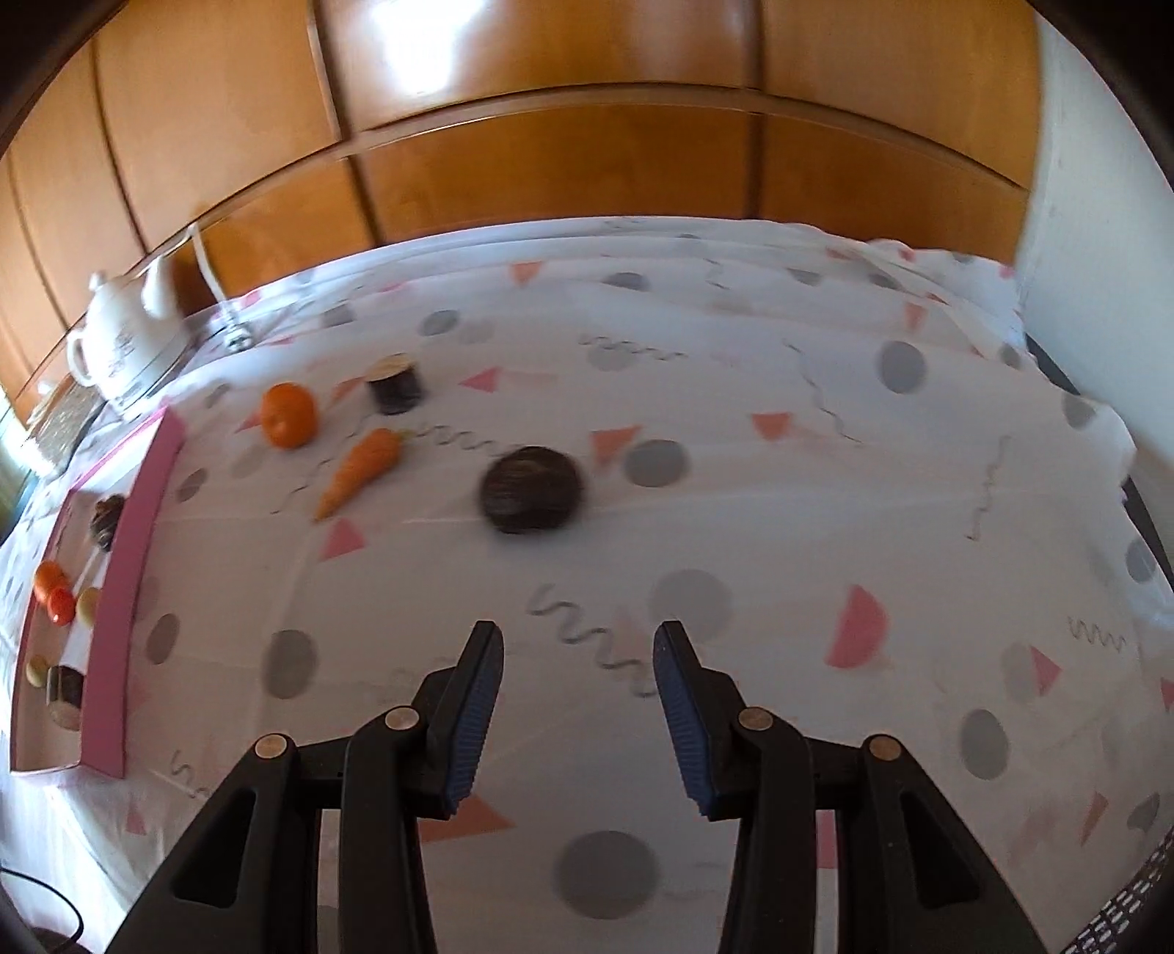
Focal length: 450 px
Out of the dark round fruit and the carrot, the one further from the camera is the carrot.
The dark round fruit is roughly 0.04m across.
